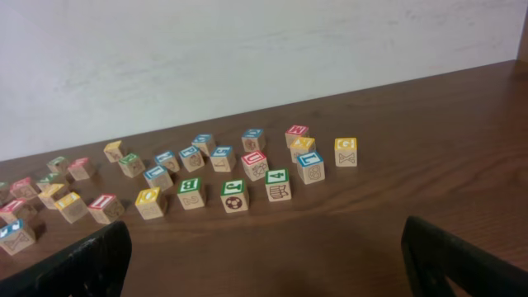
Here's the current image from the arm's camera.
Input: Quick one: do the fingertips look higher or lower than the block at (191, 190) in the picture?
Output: Lower
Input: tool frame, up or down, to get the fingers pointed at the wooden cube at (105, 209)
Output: Down
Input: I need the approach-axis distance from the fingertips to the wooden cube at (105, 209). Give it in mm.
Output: ~224 mm
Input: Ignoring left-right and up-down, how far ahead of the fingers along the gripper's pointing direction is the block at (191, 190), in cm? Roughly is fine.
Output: ~23 cm
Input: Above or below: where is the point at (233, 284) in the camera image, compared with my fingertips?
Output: Below
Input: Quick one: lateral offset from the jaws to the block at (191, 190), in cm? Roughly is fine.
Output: 10 cm to the left
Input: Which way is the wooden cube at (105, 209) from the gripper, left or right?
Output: Left
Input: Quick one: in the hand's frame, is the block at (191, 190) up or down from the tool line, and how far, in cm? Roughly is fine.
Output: 13 cm down
